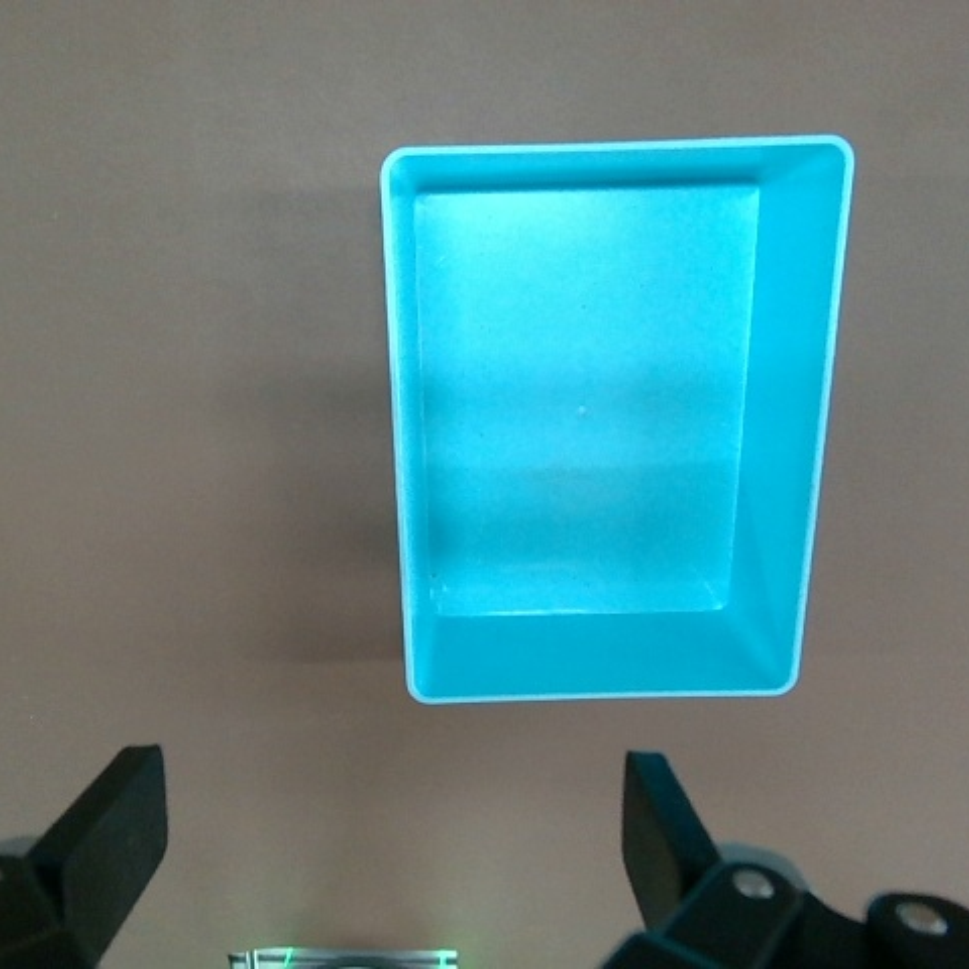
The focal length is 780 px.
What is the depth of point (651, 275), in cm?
50.4
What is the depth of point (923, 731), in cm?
59.9
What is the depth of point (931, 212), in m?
0.493
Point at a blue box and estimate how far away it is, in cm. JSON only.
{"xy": [806, 424], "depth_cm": 44.4}
